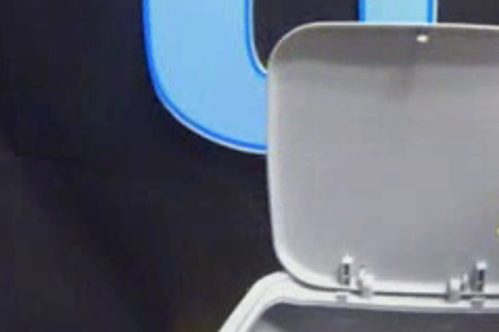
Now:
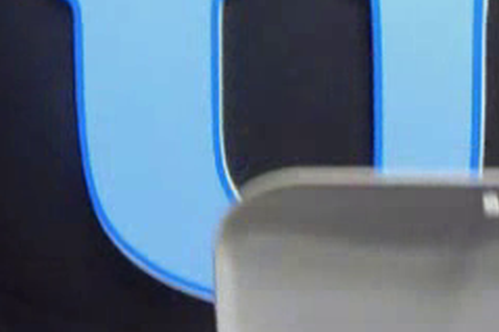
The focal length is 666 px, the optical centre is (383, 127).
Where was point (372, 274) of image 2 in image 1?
[360, 83]
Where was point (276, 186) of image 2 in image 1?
[308, 32]
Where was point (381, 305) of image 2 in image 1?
[364, 102]
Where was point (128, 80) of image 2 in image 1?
out of view
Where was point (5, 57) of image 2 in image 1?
out of view
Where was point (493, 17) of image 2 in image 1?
out of view
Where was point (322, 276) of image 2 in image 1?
[332, 84]
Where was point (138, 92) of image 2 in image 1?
out of view
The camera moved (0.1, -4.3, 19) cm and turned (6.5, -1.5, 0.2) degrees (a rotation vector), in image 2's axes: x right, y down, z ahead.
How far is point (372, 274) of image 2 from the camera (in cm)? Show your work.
In image 1: (360, 83)
Lens distortion: too large to triangulate
Depth ≈ 22.9 cm
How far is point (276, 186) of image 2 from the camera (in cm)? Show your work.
In image 1: (308, 32)
Lens distortion: too large to triangulate
Depth ≈ 22.3 cm
